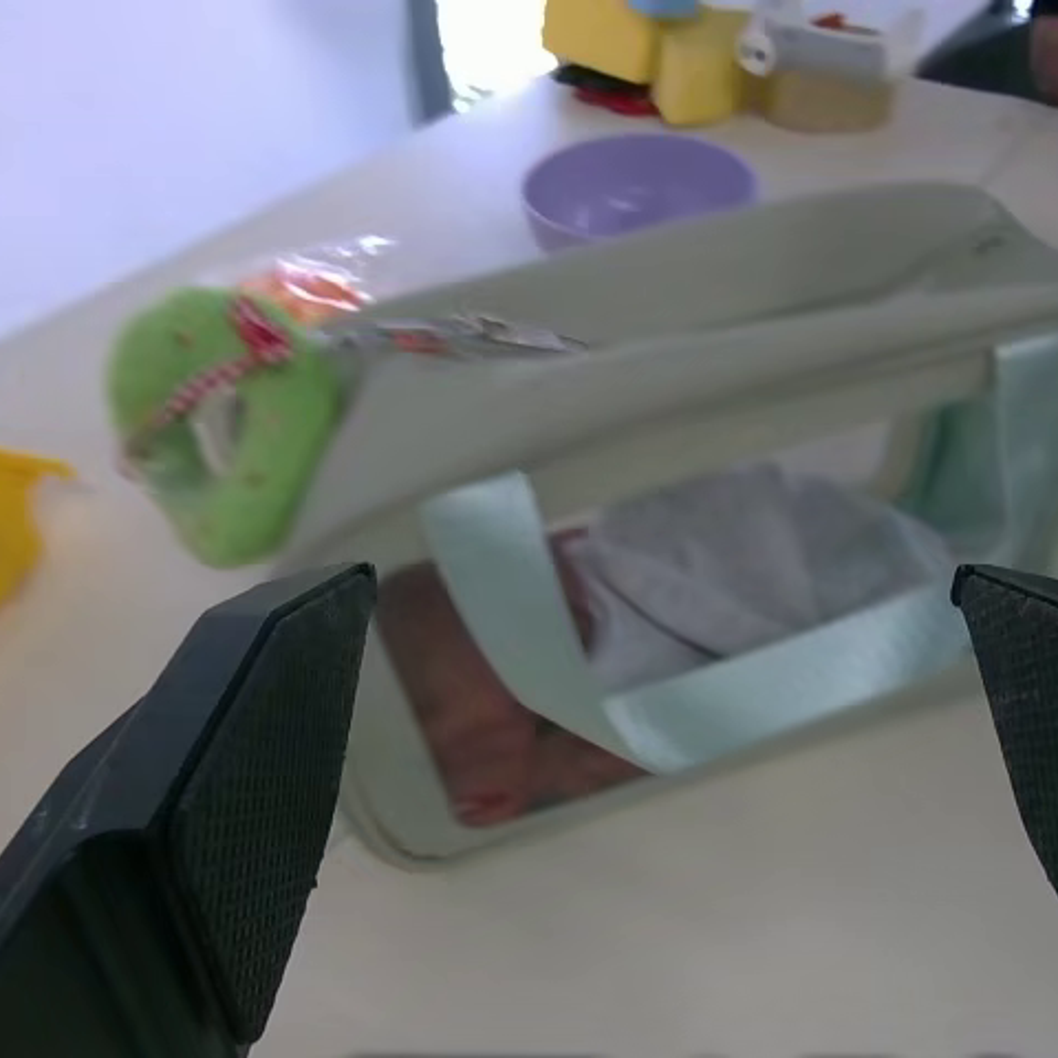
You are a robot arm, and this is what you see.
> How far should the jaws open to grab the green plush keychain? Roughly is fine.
Approximately 0.06 m
